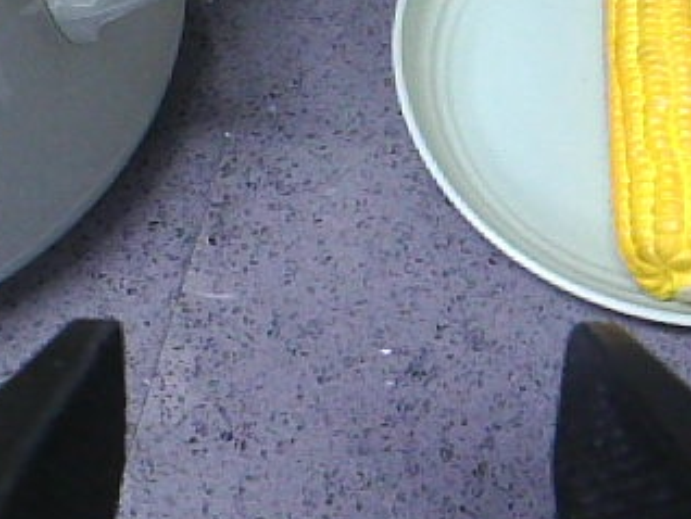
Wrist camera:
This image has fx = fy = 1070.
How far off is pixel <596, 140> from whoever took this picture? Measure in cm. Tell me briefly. In camera coordinates, pixel <596, 140> has a depth of 37.7 cm.
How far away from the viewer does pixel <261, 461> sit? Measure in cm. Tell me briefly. The photo places pixel <261, 461> at a depth of 35.1 cm.
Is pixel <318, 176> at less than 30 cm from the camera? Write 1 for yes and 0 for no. 0
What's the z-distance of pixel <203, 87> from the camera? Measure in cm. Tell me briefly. Pixel <203, 87> is at a depth of 40.1 cm.
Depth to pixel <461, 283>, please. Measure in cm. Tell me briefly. The distance from the camera to pixel <461, 283> is 36.8 cm.
